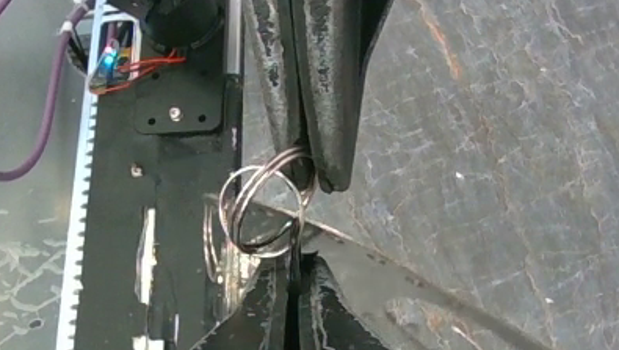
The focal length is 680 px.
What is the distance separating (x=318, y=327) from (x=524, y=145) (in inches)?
16.72

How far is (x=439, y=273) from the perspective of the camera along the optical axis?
1.530 feet

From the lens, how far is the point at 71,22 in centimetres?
56.6

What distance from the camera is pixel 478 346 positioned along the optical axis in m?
0.447

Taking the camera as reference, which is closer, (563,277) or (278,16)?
(278,16)

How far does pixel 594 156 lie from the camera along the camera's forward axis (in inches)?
19.05

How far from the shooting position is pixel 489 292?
18.03 inches

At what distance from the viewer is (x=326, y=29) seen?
115mm

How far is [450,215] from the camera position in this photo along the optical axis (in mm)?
480

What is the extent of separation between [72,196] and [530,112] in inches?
13.78

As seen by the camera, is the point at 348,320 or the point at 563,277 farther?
the point at 563,277

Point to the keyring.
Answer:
[257,207]

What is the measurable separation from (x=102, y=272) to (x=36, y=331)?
6.3 cm

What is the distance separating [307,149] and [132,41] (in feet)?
1.536

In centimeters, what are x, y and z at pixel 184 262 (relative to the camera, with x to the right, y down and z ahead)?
(-9.1, 6.4, 48.8)

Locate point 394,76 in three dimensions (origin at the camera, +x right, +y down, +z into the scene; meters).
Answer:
(0.065, -0.076, 0.524)

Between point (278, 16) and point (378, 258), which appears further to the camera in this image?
point (378, 258)

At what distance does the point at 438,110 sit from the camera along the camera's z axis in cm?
51.0
